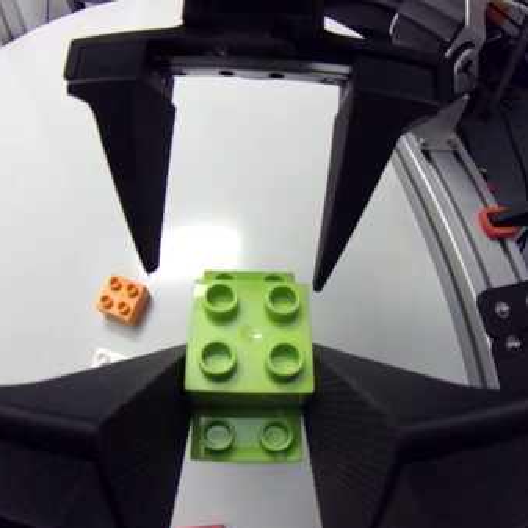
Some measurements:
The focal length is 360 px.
Q: From the camera's view, a person staring at the orange brick seen at (124, 298) hears 'look at the green brick seen at (249, 359)'. Which way do they turn, left or right?
A: Right.
Q: If a grayscale depth render shows close things white and distant things black, which would be whiter, the green brick seen at (249, 359) or the orange brick seen at (124, 298)?
A: The green brick.
Q: Spin the picture a full turn in its own plane. Which side of the green brick seen at (249, 359) is the orange brick seen at (124, 298) on then, right or left?
A: Left.
Q: Relative to the green brick seen at (249, 359), does the orange brick seen at (124, 298) belong to the background or the foreground of the shot?
A: The background.
